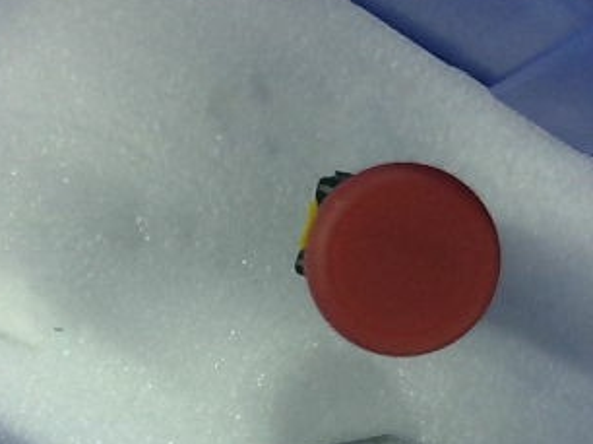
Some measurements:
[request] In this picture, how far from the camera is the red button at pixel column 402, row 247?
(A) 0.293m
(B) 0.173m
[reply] (B) 0.173m
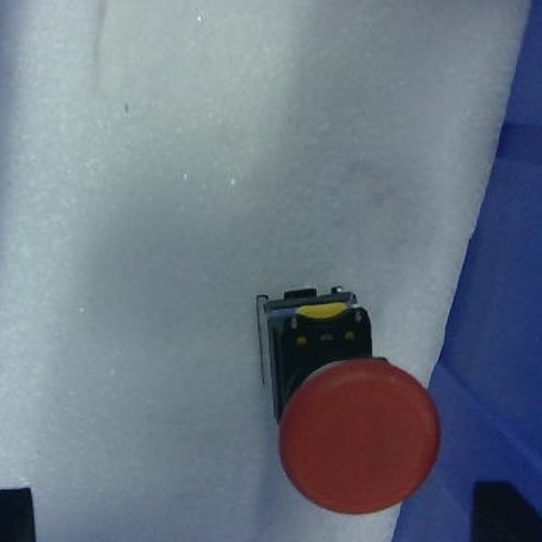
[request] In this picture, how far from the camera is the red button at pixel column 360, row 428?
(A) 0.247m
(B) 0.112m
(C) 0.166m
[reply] (C) 0.166m
